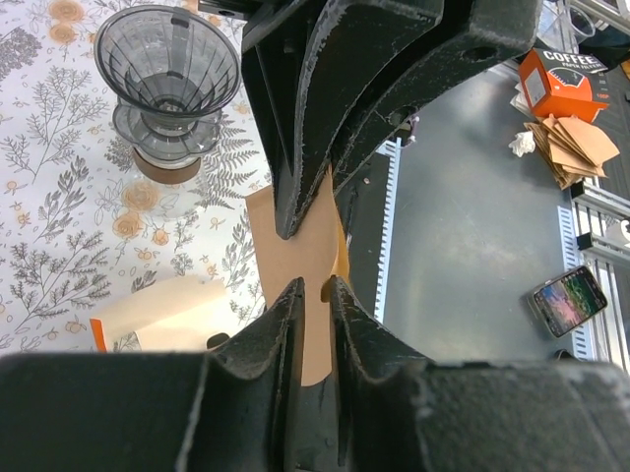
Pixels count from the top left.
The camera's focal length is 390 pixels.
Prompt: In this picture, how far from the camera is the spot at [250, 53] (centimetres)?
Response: 15.0 centimetres

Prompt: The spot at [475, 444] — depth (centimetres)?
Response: 2.9 centimetres

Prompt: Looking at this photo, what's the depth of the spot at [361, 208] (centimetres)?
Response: 55.9 centimetres

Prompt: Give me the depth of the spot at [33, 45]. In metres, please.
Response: 0.478 metres

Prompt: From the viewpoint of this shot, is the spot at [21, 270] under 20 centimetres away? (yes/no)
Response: No

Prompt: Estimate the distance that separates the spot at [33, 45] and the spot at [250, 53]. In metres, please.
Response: 0.496 metres

